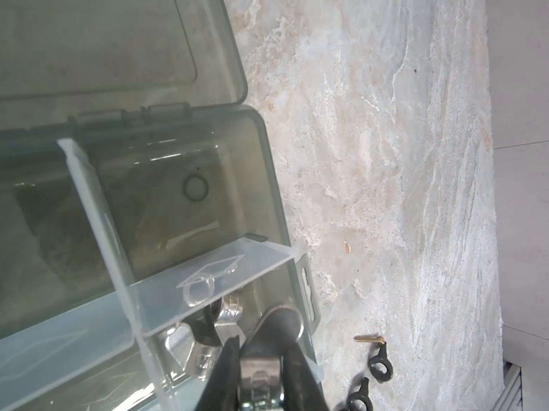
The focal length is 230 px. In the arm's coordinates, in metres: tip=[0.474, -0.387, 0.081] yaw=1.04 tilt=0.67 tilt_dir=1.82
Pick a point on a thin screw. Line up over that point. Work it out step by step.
Thin screw: at (363, 339)
Going straight down, the gripper lands at: (255, 351)
Error right in the image: about 0.156 m
Error up in the image: about -0.064 m (as if seen from straight overhead; perspective puts the point's pixel above the landing spot)
Image right, in the arm's axes = (cos(yaw), sin(yaw)) = (cos(1.04), sin(1.04)) = (0.506, 0.862)
Image up, in the arm's axes = (-sin(yaw), cos(yaw)) = (-0.862, 0.506)
Move = error right * image right + error up * image up = 0.156 * (0.506, 0.862) + (-0.064) * (-0.862, 0.506) = (0.134, 0.102) m
New position = tip + move = (0.474, -0.387) + (0.134, 0.102) = (0.608, -0.285) m
Length of the move = sqrt(0.134^2 + 0.102^2) = 0.168 m
Already lined up (within 0.02 m)? 0.168 >= 0.02, so no
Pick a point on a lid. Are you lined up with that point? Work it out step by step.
Lid: at (37, 59)
Going straight down, the gripper lands at: (255, 351)
Error right in the image: about -0.079 m
Error up in the image: about 0.118 m
Image right, in the arm's axes = (cos(yaw), sin(yaw)) = (cos(1.04), sin(1.04)) = (0.506, 0.862)
Image up, in the arm's axes = (-sin(yaw), cos(yaw)) = (-0.862, 0.506)
Move = error right * image right + error up * image up = -0.079 * (0.506, 0.862) + 0.118 * (-0.862, 0.506) = (-0.142, -0.008) m
New position = tip + move = (0.474, -0.387) + (-0.142, -0.008) = (0.332, -0.395) m
Length of the move = sqrt((-0.142)^2 + (-0.008)^2) = 0.142 m
Lined up (within 0.02 m)? 0.142 >= 0.02, so no
